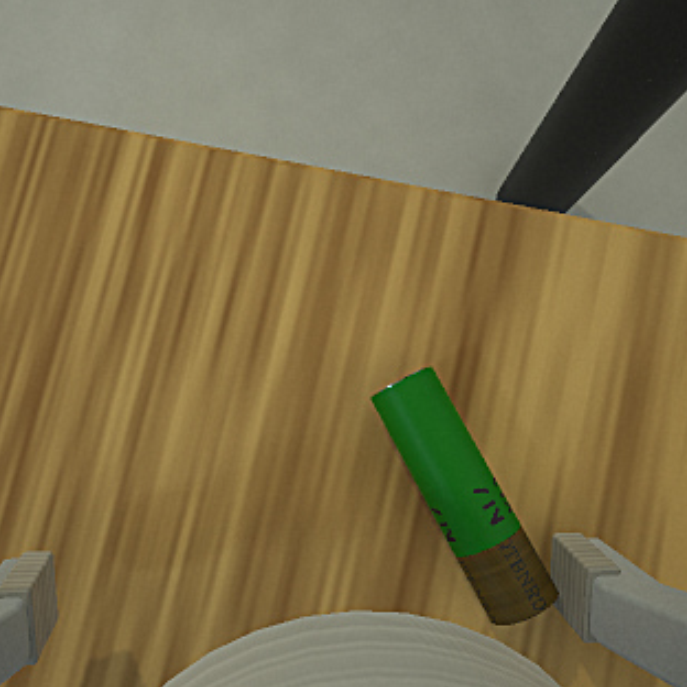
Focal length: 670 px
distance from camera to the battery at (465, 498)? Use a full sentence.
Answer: From where the picture was taken, the battery at (465, 498) is about 132 millimetres away.
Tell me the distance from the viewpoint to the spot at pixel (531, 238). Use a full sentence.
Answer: Seen from the camera, the spot at pixel (531, 238) lies at a depth of 154 millimetres.
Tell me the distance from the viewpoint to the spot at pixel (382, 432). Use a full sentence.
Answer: As far as I can tell, the spot at pixel (382, 432) is 148 millimetres from the camera.
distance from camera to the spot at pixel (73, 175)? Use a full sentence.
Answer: The spot at pixel (73, 175) lies at roughly 156 millimetres from the camera.
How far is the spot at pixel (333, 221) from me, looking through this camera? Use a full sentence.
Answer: In camera coordinates, the spot at pixel (333, 221) has a depth of 154 millimetres.
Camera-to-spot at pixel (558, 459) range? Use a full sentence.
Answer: The spot at pixel (558, 459) lies at roughly 147 millimetres from the camera.
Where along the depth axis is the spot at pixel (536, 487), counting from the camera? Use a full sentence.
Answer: The spot at pixel (536, 487) appears at a camera distance of 146 millimetres.
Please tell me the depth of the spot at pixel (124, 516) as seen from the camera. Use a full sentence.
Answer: From the lens, the spot at pixel (124, 516) is about 145 millimetres away.
